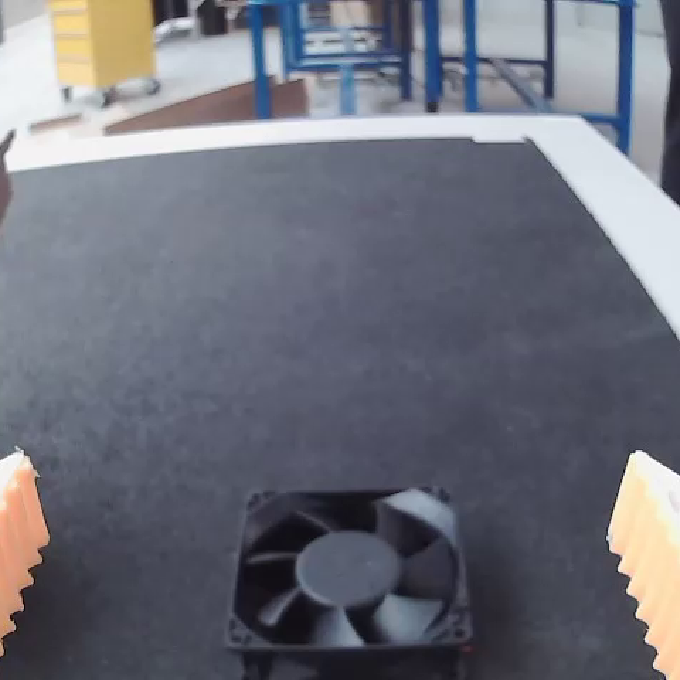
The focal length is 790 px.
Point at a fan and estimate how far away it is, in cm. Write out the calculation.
Position in the image: (352, 574)
Edge pixels: (235, 582), (463, 575)
Apparent size = √((463 − 235)² + (582 − 575)²) = 228 px
Real size ≈ 9.3 cm
Depth = focal length × real size ÷ apparent size = 790 × 9.3 ÷ 228 = 32.2 cm
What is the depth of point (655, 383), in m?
0.459
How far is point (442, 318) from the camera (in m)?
0.543
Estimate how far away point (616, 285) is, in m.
0.576
